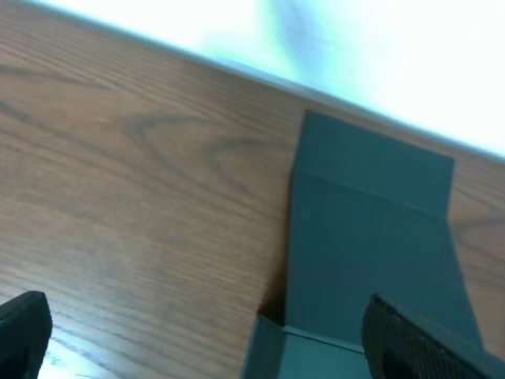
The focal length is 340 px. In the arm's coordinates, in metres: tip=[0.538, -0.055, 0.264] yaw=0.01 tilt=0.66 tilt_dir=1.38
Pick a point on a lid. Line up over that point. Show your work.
Lid: pixel (380, 242)
Going straight down, the gripper lands at: (162, 270)
Gap right in the image ≈ 0.228 m
Gap up in the image ≈ 0.031 m
Image right, in the arm's axes = (cos(yaw), sin(yaw)) = (cos(0.01), sin(0.01)) = (1.000, 0.010)
Image up, in the arm's axes = (-sin(yaw), cos(yaw)) = (-0.010, 1.000)
Move = gap right * image right + gap up * image up = 0.228 * (1.000, 0.010) + 0.031 * (-0.010, 1.000) = (0.228, 0.033) m
New position = tip + move = (0.538, -0.055) + (0.228, 0.033) = (0.766, -0.022) m
Length of the move = sqrt(0.228^2 + 0.033^2) = 0.230 m
Lined up to begin with (within 0.02 m)? 0.230 >= 0.02, so no
